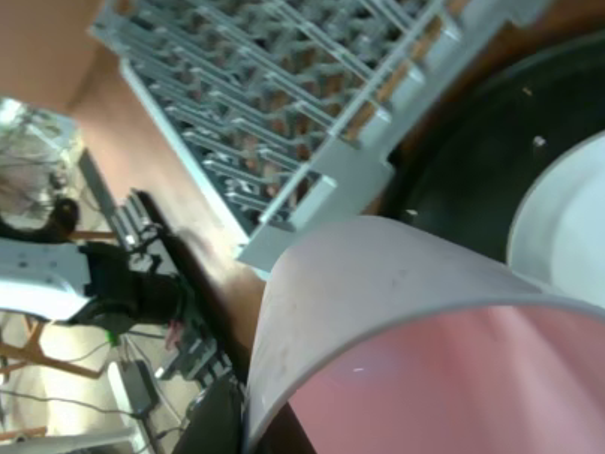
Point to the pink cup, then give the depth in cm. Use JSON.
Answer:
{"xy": [490, 376], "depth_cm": 12.7}

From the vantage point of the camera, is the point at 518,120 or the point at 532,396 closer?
the point at 532,396

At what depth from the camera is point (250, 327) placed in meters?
0.546

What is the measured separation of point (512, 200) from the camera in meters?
0.408

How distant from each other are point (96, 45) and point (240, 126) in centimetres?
46.7

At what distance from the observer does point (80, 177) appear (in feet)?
8.623

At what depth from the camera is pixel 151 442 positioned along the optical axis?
5.586ft

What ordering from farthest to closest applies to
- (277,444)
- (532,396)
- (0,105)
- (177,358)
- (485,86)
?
(0,105) → (177,358) → (485,86) → (532,396) → (277,444)

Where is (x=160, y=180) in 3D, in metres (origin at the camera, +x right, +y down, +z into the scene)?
(-0.207, -0.068, 0.692)

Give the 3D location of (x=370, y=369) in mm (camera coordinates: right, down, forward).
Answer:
(18, 39, 137)

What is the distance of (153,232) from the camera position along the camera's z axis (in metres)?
0.651

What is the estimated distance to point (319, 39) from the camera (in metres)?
0.530

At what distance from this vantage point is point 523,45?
16.73 inches

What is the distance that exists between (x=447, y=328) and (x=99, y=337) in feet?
6.867

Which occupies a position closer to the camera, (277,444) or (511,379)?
(277,444)

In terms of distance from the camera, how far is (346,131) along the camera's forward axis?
43.0 cm

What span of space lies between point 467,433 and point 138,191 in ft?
2.181

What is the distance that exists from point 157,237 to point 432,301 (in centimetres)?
60.6
